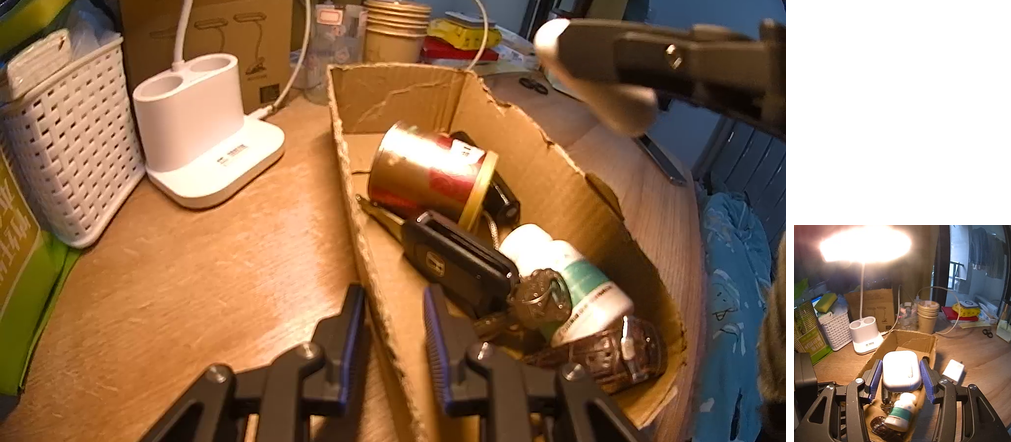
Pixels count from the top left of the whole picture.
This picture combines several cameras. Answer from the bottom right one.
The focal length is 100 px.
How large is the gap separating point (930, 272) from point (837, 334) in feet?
1.397

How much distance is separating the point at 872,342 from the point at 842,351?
0.114 metres

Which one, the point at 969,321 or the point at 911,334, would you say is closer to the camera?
the point at 911,334

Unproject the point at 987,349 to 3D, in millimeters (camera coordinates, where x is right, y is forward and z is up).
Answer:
(324, 290, -58)

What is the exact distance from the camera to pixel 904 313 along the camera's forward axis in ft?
1.051

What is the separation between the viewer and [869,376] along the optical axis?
8.3cm

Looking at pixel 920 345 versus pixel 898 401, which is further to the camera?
pixel 920 345

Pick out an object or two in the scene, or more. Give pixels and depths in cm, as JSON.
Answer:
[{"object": "box", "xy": [914, 340], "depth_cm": 29.1}, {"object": "white charger", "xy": [953, 372], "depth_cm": 21.6}, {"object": "white rounded earbud case", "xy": [900, 368], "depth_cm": 10.8}]

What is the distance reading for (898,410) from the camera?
136 millimetres

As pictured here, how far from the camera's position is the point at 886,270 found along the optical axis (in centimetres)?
34.1

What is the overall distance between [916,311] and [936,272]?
0.341 metres

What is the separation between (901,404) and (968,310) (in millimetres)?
437

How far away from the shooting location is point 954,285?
1.882m

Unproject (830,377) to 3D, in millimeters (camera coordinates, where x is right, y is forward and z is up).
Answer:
(-208, 223, -128)

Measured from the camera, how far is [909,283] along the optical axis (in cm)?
40.3

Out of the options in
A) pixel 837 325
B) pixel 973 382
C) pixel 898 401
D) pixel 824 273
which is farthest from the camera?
pixel 824 273

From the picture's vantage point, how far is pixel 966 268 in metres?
1.497

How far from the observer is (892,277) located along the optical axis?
37.1 centimetres
